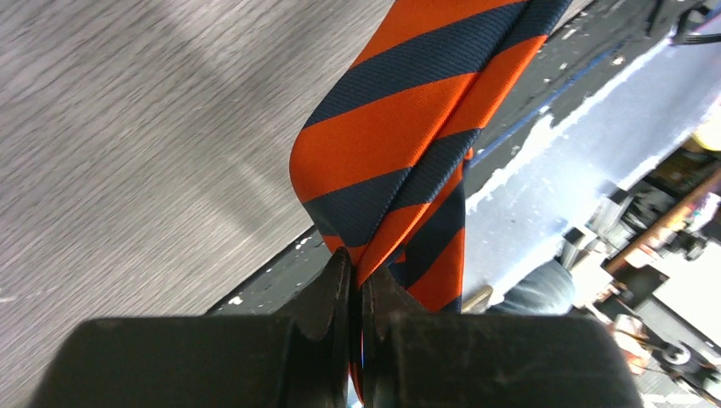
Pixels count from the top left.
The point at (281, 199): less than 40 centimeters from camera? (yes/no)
Yes.
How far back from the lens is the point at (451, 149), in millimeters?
105 millimeters.
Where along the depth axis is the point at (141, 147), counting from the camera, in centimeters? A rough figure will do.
14 centimeters.
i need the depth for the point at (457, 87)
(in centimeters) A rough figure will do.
10 centimeters.
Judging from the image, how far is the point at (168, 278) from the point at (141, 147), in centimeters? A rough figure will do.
8 centimeters.
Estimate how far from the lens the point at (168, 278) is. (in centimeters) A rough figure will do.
19 centimeters.
